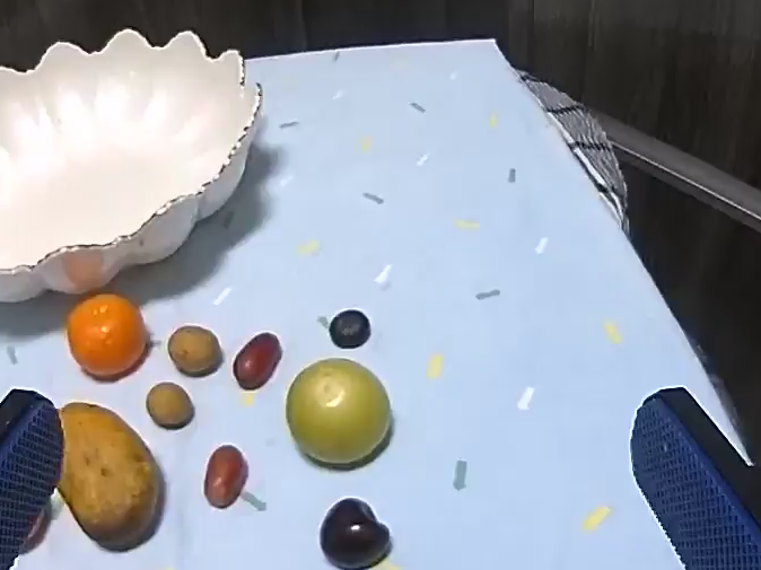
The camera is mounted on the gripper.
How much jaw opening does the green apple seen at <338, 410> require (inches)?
Roughly 1.8 inches.
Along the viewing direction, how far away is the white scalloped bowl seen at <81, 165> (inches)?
Roughly 20.6 inches.
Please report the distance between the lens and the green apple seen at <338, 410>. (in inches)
Roughly 11.4 inches.
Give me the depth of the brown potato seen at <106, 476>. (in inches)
Roughly 10.9 inches.
